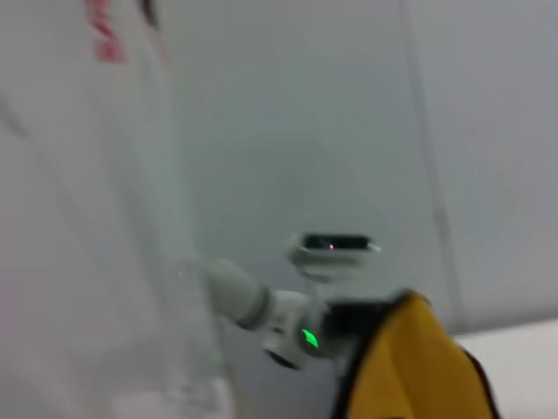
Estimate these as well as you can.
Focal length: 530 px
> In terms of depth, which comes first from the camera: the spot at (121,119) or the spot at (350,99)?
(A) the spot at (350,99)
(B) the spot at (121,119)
B
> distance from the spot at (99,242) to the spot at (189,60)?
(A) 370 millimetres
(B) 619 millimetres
B
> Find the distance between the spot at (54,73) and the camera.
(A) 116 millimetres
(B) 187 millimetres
B
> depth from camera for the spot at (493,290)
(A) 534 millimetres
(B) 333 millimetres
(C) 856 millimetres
C
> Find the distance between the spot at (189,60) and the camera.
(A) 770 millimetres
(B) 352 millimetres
A
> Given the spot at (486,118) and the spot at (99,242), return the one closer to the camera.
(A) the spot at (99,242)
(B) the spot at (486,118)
A
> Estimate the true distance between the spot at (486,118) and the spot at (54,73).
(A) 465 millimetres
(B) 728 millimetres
B
